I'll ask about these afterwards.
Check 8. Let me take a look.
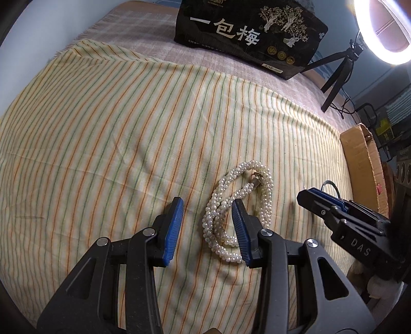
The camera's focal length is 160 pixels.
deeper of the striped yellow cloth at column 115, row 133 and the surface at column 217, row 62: The surface at column 217, row 62.
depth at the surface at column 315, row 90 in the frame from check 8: 30.2 centimeters.
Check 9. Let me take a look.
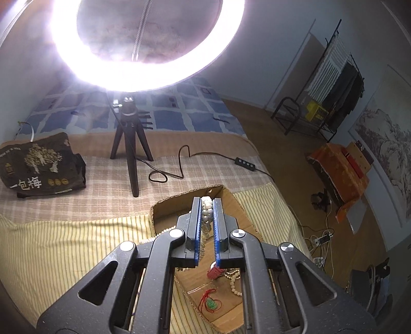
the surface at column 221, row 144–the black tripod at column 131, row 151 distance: 32.8 centimeters.
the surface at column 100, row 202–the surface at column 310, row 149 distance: 218.1 centimeters.
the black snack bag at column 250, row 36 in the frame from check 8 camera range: 18.1 centimeters.
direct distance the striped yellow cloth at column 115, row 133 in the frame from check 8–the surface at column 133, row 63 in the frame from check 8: 9.9 centimeters.
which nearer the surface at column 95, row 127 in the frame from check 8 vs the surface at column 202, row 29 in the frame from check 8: The surface at column 95, row 127 in the frame from check 8.
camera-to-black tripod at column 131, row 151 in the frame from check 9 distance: 27.3 centimeters.
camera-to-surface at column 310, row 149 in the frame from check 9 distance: 174.0 centimeters.
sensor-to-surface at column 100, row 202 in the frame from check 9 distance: 26.9 centimeters.
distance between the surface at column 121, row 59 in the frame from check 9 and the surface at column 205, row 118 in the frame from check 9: 50.1 centimeters.
